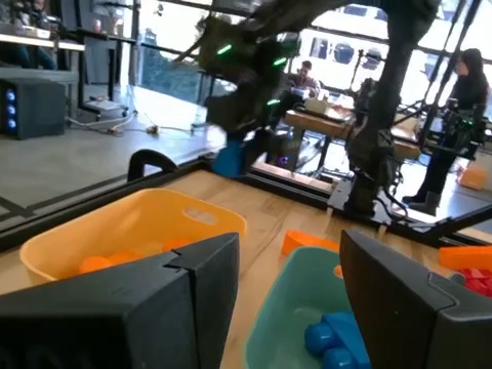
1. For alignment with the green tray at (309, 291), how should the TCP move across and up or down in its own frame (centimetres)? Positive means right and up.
(4.7, -18.8)
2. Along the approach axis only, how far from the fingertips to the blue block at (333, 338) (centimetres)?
15.8
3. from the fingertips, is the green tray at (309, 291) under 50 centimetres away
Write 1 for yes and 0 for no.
1
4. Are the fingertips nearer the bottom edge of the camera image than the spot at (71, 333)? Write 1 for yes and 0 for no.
0
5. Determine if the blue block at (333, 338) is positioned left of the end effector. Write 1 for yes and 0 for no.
0
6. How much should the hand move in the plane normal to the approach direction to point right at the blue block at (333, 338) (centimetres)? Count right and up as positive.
(6.3, -19.5)
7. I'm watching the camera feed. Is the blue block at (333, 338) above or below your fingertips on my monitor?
below
